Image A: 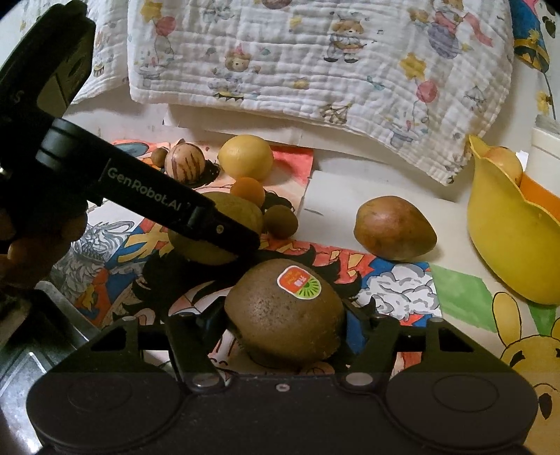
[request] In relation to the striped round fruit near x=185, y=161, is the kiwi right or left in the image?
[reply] right
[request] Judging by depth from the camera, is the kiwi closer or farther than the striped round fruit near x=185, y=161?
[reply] closer
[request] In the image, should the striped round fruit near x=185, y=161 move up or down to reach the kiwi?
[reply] down
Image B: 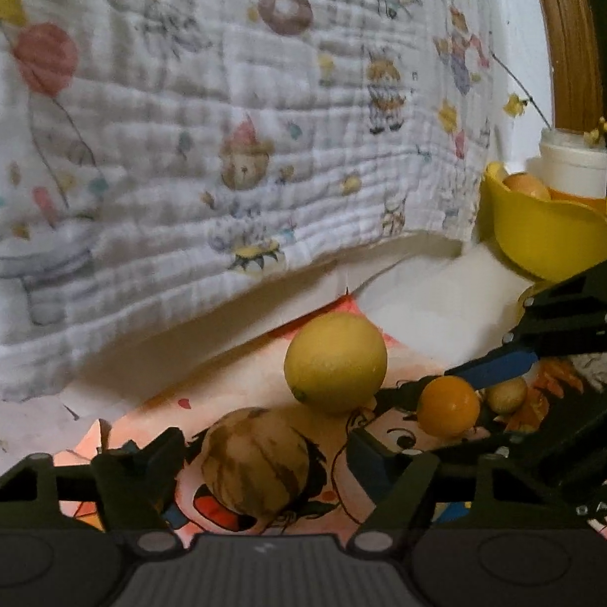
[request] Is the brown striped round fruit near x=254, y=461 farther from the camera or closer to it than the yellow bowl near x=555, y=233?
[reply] closer
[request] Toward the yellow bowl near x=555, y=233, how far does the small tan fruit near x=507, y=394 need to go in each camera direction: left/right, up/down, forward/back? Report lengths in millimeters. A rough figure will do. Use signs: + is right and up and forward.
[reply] (130, 132, 73)
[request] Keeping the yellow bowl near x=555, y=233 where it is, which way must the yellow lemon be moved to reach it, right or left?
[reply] right
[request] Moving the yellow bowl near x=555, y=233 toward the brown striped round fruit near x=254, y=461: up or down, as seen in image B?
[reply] down
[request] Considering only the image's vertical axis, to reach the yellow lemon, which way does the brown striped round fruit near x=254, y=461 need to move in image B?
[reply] up
